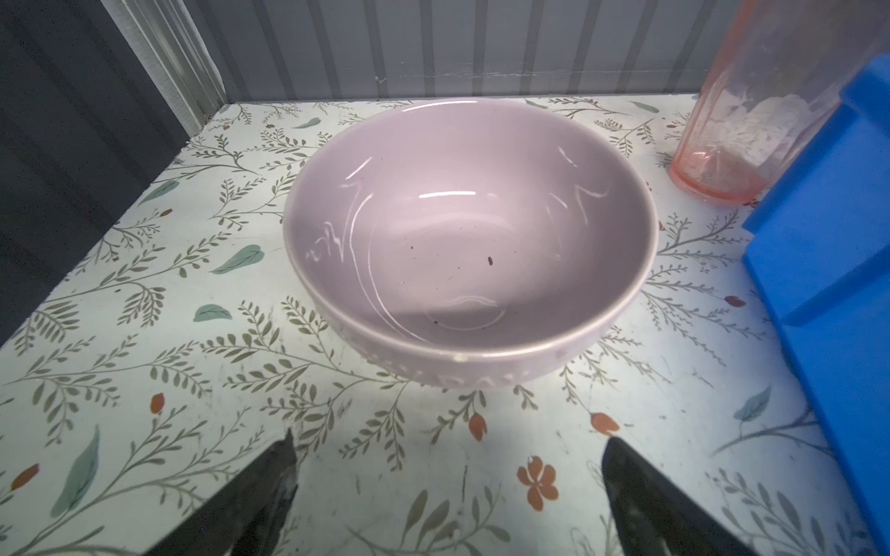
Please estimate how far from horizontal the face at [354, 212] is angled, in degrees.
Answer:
About 70°
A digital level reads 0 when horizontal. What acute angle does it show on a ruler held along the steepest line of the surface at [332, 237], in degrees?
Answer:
About 71°
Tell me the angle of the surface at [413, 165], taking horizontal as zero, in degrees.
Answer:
About 61°
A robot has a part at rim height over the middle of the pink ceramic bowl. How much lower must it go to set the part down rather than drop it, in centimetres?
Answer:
About 6.6 cm
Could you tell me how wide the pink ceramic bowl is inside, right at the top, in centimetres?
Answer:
About 14.8 cm
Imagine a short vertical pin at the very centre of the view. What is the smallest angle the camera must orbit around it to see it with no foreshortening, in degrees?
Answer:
About 52°
